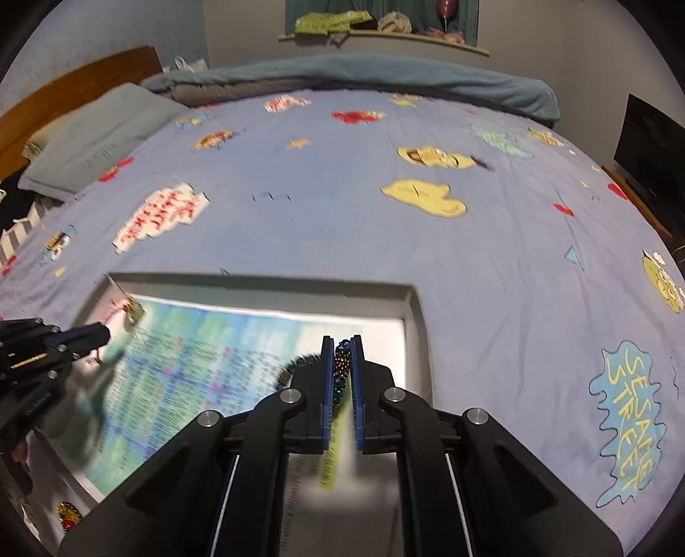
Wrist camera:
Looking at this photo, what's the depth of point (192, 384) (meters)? 0.153 m
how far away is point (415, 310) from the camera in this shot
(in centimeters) 14.9 cm
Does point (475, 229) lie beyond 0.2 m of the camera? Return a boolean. true
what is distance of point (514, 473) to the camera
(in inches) 1.6 in
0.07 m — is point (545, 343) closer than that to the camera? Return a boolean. false
